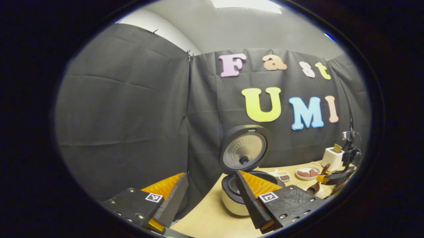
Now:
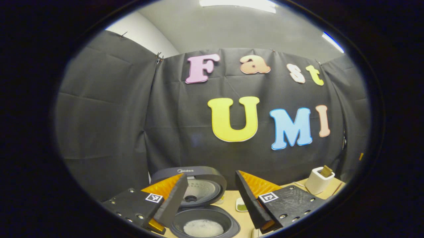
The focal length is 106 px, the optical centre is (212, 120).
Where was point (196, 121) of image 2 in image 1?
[233, 106]
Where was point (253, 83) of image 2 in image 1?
[274, 77]
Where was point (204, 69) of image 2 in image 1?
[235, 66]
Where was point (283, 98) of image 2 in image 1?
[298, 89]
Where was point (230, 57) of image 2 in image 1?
[254, 56]
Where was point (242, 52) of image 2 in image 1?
[262, 52]
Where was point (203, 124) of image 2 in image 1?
[239, 108]
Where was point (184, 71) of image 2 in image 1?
[218, 67]
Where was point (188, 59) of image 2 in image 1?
[220, 57]
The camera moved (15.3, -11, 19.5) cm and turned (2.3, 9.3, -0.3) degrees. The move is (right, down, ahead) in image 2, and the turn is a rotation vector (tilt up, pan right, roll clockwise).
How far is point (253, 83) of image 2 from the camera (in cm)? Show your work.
Match in image 1: (274, 77)
Lens distortion: too large to triangulate
Estimated depth ≈ 71.5 cm
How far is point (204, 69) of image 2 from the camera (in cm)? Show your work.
Match in image 1: (235, 66)
Lens distortion: too large to triangulate
Estimated depth ≈ 82.2 cm
